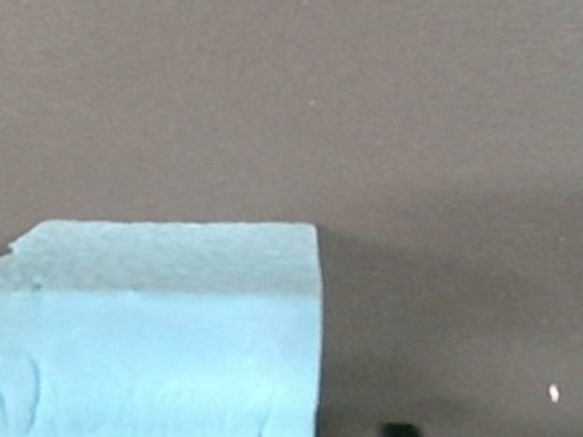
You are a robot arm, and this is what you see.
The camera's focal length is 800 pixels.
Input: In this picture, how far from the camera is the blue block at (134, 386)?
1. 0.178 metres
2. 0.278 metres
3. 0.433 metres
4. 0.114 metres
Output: 4.
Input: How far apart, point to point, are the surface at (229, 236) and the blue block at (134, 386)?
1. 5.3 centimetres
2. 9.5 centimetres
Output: 1.
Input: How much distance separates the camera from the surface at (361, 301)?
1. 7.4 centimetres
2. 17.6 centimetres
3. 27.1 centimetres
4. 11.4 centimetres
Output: 2.
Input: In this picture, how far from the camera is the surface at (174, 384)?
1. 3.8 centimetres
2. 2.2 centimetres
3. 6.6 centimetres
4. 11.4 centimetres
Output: 4.
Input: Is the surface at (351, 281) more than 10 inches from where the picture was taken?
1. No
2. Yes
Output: 1.
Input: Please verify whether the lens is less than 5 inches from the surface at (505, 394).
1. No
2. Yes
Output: 1.
